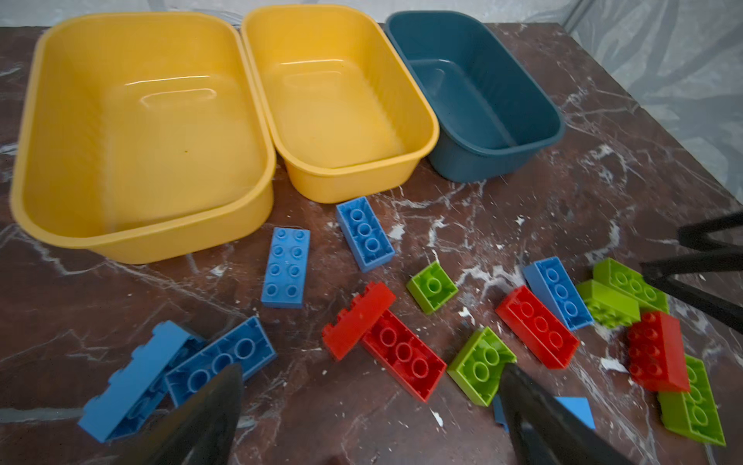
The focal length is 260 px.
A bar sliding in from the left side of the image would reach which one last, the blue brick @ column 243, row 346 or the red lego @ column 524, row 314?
The red lego.
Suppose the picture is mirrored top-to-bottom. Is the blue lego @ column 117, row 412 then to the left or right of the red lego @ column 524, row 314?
Left.
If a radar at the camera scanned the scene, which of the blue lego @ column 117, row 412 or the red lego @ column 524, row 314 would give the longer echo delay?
The red lego.
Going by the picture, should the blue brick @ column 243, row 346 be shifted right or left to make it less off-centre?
Right.
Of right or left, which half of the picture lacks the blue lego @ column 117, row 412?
Right.
